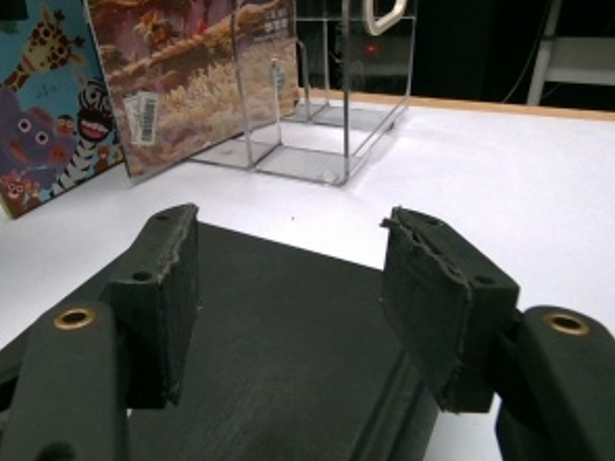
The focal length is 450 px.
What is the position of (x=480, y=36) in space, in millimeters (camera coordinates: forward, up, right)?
(1495, 615, 542)

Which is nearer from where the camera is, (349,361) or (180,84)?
(349,361)

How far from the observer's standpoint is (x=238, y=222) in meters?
0.298

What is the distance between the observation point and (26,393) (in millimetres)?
51

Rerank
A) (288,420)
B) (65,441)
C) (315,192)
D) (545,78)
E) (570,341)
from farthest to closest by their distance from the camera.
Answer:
(545,78) > (315,192) > (288,420) > (570,341) > (65,441)

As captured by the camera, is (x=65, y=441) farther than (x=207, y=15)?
No

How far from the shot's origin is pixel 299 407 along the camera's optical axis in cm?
14.0

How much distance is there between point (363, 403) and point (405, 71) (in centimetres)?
31.5

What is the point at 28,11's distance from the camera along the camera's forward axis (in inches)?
11.64

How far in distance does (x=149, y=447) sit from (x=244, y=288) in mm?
72

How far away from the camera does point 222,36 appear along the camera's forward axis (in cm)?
36.8

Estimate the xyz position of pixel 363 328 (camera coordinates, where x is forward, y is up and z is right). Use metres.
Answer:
(0.166, -0.035, 0.020)

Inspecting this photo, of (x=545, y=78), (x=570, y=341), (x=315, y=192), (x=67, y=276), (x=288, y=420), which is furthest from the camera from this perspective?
(x=545, y=78)

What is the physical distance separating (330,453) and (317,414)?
0.041 ft

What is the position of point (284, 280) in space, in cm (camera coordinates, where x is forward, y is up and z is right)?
(18.9, -2.1, -1.0)

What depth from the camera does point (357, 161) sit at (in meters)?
0.341

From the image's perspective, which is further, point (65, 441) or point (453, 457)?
point (453, 457)

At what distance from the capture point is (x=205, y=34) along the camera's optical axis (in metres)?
0.355

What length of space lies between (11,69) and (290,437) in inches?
12.34

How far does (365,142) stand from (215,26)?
156 millimetres

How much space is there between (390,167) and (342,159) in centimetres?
3.6

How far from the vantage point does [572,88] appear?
5.754 feet

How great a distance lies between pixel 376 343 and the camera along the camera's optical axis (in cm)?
16.0
